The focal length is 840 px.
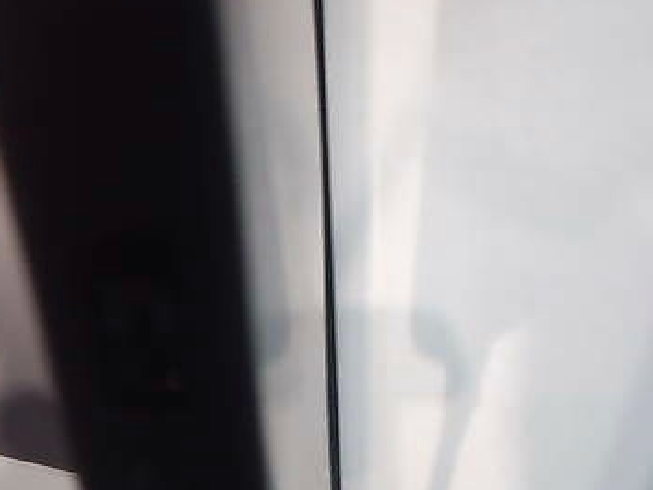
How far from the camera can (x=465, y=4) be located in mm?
200

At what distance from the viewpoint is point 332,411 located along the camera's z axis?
233 millimetres

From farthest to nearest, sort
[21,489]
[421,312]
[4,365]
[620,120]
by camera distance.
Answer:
[21,489], [4,365], [421,312], [620,120]

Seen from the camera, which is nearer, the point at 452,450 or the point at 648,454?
the point at 648,454

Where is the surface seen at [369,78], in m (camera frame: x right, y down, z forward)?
(0.011, -0.041, 0.213)

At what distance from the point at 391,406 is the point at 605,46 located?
4.18 inches

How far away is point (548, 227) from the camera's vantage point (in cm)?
19.8

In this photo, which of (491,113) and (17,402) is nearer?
(491,113)

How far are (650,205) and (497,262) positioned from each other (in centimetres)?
3.8

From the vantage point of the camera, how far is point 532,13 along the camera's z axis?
193 mm

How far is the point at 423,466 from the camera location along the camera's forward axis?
0.741 ft

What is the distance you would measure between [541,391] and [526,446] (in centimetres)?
1.6

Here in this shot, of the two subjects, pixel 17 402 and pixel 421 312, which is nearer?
pixel 421 312

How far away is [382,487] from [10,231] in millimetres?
135

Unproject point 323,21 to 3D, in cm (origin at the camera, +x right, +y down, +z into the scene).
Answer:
(-0.1, -5.6, 21.5)

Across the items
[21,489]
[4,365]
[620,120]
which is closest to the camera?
[620,120]

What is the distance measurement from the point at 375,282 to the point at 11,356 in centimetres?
12.5

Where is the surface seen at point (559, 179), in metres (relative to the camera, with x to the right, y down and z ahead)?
(0.054, -0.015, 0.195)

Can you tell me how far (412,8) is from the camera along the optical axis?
206mm

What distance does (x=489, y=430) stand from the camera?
0.704ft

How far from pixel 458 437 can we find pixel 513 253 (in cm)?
5.3

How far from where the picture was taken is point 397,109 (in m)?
0.212

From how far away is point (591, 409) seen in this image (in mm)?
200
